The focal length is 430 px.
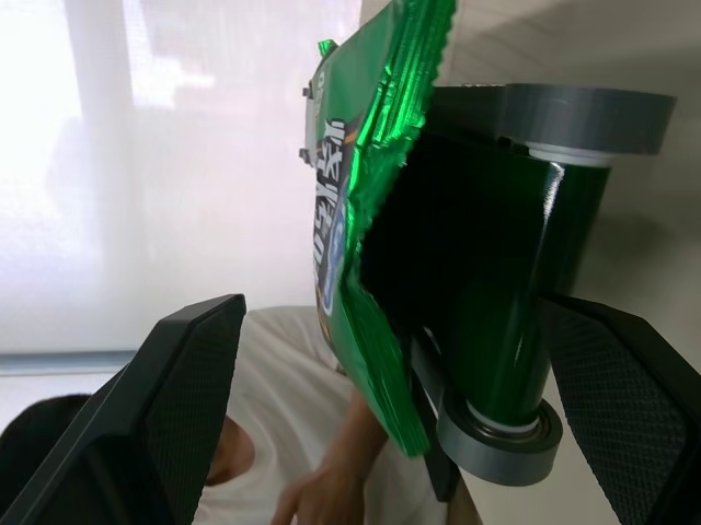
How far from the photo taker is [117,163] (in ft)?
2.466

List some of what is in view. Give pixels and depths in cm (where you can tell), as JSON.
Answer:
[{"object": "grey roller", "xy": [497, 444], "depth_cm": 12.0}, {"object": "bag", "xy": [362, 219]}]

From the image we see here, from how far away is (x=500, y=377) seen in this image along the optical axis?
0.382 feet

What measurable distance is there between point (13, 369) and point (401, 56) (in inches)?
42.34

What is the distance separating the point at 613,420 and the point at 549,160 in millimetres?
54

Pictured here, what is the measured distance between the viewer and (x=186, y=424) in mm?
70

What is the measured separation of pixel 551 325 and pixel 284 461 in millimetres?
588

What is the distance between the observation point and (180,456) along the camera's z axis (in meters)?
0.067

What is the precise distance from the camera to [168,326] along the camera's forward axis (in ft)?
0.252

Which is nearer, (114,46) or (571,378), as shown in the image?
(571,378)

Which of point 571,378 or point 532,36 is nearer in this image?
point 571,378

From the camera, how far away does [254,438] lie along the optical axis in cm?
61.3

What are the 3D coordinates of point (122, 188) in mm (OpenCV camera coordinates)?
(-417, -142, 777)

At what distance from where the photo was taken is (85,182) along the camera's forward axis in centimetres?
76.0

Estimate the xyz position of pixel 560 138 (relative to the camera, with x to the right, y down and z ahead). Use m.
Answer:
(0.044, -0.027, 0.091)

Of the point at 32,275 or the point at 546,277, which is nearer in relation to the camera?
the point at 546,277

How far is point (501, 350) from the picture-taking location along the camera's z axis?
113mm

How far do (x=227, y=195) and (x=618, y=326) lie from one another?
81.8 cm
